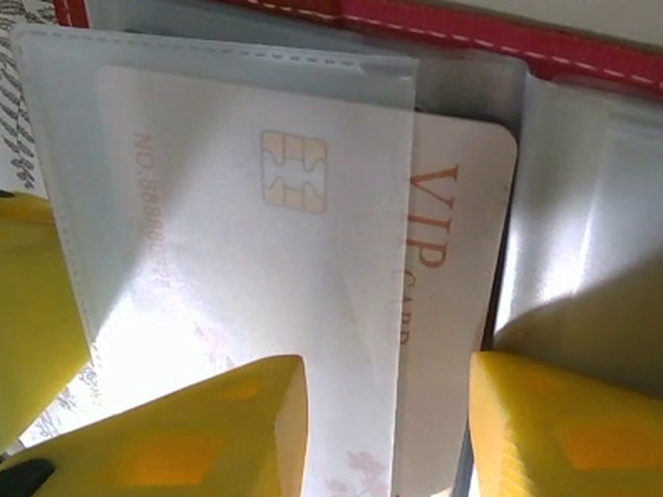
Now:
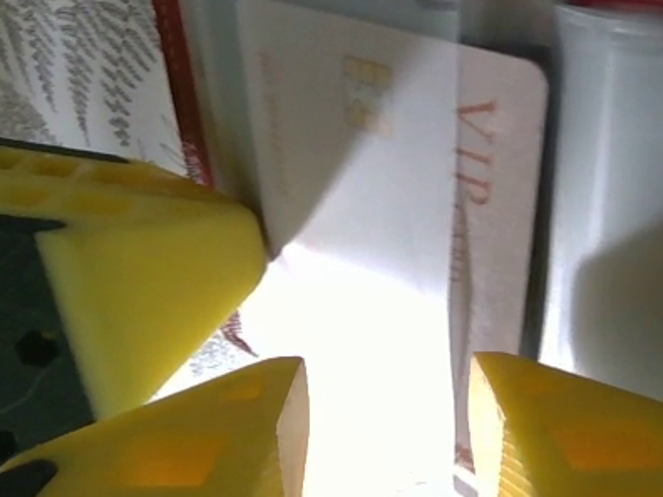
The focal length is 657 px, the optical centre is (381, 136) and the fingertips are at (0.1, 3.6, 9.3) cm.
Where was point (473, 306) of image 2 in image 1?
[415, 365]
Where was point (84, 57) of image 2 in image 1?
out of view
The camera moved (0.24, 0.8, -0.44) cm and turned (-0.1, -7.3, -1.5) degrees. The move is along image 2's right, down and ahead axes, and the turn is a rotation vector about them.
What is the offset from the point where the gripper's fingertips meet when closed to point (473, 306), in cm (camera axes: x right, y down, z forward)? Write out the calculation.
Match in image 1: (415, 365)
Lens distortion: small
Corrected for the turn = (415, 365) rotated by (0.1, 7.3, 1.5) degrees = (494, 369)
Parallax in y = 369 - 306 = 63 px
Pixels from centre = 369 - 136 = 233 px
Depth = (focal length * move down - pixels from centre * move ahead) / parallax = (657 * 0.8 - 233 * (-0.44)) / 63 = (525.6 - (-102.52)) / 63 = 628.12 / 63 = 10.0 cm
Right of the camera = (x - centre x) * depth / focal length = (473 - 381) * 10.0 / 657 = 1.4 cm
Down from the camera = (y - centre y) * depth / focal length = (306 - 136) * 10.0 / 657 = 2.6 cm
From the fingertips = (right, down, depth) - fingertips = (1.4, 2.6, 10.0) - (0.1, 3.6, 9.3) = (1.3, -1.0, 0.7) cm
Would the fingertips close on that exact spot? maybe
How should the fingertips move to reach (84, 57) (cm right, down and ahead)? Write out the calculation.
Match in image 1: out of view, so can't triangulate
Estimated depth ≈ 17.1 cm
Right of the camera = (x - centre x) * depth / focal length = (84 - 381) * 17.1 / 657 = -7.7 cm
Down from the camera = (y - centre y) * depth / focal length = (57 - 136) * 17.1 / 657 = -2.1 cm
From the fingertips = (right, down, depth) - fingertips = (-7.7, -2.1, 17.1) - (0.1, 3.6, 9.3) = (-7.8, -5.7, 7.8) cm
Would the fingertips close on that exact spot? no
